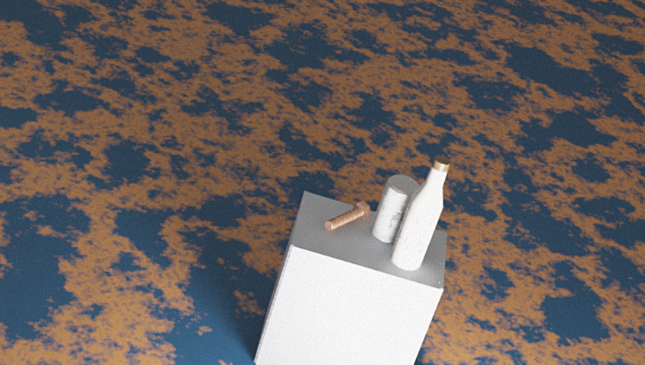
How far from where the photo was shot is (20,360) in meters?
2.40

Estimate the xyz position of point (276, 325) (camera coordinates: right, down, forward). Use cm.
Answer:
(-8.8, 27.3, 250.6)

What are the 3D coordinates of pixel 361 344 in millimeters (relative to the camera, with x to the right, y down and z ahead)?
(75, 311, 2506)

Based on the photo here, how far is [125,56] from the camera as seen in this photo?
3412mm

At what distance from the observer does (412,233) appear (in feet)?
7.86

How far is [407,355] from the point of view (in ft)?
8.22

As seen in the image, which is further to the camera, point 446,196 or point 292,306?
point 446,196

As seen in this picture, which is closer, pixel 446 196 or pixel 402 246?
pixel 402 246

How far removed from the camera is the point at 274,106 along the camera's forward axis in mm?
3404

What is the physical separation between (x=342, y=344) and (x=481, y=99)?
140.7cm

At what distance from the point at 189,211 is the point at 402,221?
674 mm

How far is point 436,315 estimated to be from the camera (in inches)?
112.14

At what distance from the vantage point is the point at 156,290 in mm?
2669

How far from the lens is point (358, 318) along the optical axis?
2.47m

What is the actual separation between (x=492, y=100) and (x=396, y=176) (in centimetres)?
135.2

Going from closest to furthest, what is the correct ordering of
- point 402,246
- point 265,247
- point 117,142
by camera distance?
1. point 402,246
2. point 265,247
3. point 117,142

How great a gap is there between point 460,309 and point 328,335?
1.588 feet

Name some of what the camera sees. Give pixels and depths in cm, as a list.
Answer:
- bolt (349, 216): 249.5 cm
